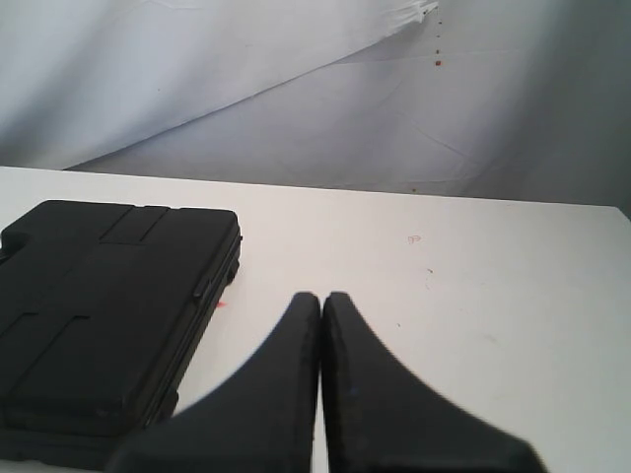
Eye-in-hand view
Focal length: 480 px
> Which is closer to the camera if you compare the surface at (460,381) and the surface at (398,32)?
the surface at (460,381)
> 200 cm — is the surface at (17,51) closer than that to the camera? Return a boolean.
true
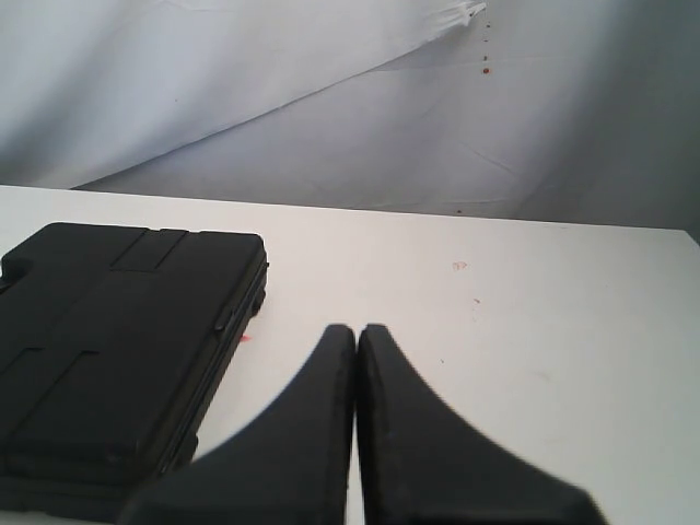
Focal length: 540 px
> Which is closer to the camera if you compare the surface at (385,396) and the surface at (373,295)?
the surface at (385,396)
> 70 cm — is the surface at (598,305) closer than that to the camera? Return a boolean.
true
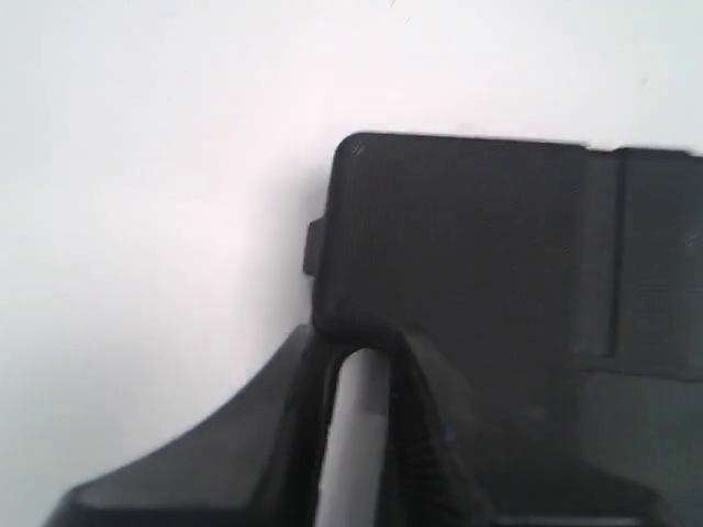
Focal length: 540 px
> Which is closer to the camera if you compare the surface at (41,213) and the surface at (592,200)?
the surface at (592,200)
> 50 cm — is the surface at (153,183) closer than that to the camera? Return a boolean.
true
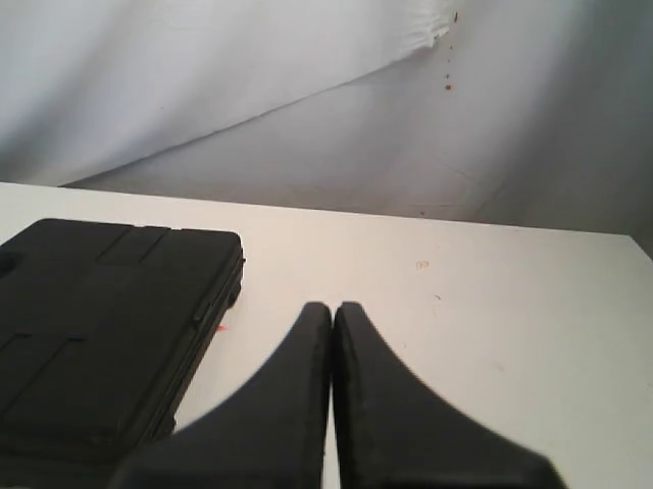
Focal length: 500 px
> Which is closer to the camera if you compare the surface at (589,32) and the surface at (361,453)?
the surface at (361,453)
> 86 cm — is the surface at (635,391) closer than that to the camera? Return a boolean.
true
